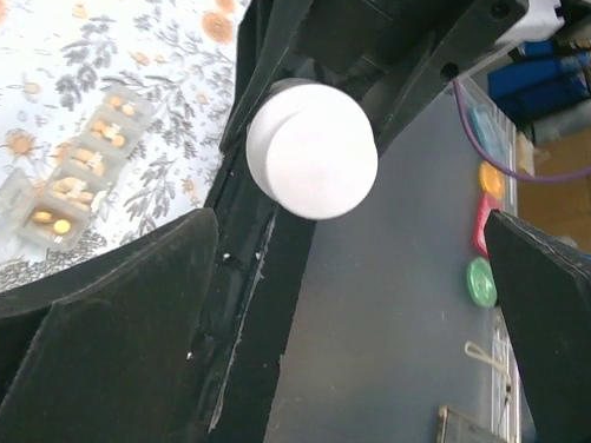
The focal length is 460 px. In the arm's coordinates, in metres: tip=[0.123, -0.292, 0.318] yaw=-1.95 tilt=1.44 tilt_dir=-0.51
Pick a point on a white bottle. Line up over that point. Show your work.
White bottle: pixel (310, 141)
Where the gripper would land: (69, 327)
Error right in the picture ≈ -0.014 m (measured parallel to the ground, though from here the point appears right of the landing spot)
Error up in the picture ≈ 0.025 m
Picture right, in the arm's axes = (cos(yaw), sin(yaw)) = (cos(-1.95), sin(-1.95)) = (-0.370, -0.929)
Picture up, in the arm's axes = (-sin(yaw), cos(yaw)) = (0.929, -0.370)
Move = error right × picture right + error up × picture up = -0.014 × (-0.370, -0.929) + 0.025 × (0.929, -0.370) = (0.028, 0.004) m
New position = tip + move = (0.123, -0.292) + (0.028, 0.004) = (0.151, -0.288) m
Distance to move = √(0.028² + 0.004²) = 0.028 m
Lined up already (within 0.02 m)? 0.028 ≥ 0.02, so no
